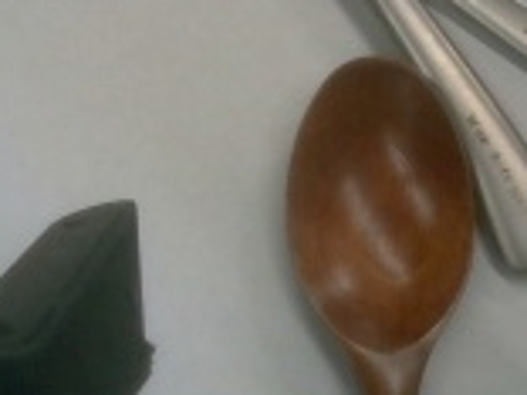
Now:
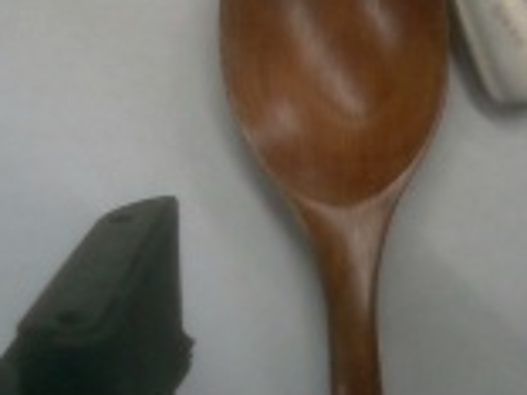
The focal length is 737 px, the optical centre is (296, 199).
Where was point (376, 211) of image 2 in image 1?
[414, 355]
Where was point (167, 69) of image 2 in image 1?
[237, 228]
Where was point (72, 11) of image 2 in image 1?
[161, 177]
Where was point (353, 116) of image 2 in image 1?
[393, 274]
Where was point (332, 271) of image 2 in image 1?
out of view
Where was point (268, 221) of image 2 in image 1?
[318, 360]
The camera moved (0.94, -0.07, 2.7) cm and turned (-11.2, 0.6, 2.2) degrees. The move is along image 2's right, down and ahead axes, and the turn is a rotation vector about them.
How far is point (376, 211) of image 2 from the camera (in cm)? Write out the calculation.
Same point in image 1: (414, 355)
Lens distortion: small
Corrected for the turn = (414, 355) rotated by (11.2, -0.6, -2.2) degrees = (407, 204)
Parallax in x = 407 - 376 = 31 px
Pixels from centre = 407 - 296 = 111 px
Depth = (focal length * move right - pixels from centre * move ahead) / parallax = (737 * 0.94 - 111 * 2.7) / 31 = (692.78 - 299.7) / 31 = 393.08 / 31 = 12.7 cm
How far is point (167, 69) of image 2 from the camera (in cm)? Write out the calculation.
Same point in image 1: (237, 228)
Lens distortion: small
Corrected for the turn = (237, 228) rotated by (11.2, -0.6, -2.2) degrees = (227, 85)
Parallax in x = 227 - 167 = 60 px
Pixels from centre = 227 - 296 = -69 px
Depth = (focal length * move right - pixels from centre * move ahead) / parallax = (737 * 0.94 - (-69) * 2.7) / 60 = (692.78 - (-186.3)) / 60 = 879.08 / 60 = 14.7 cm
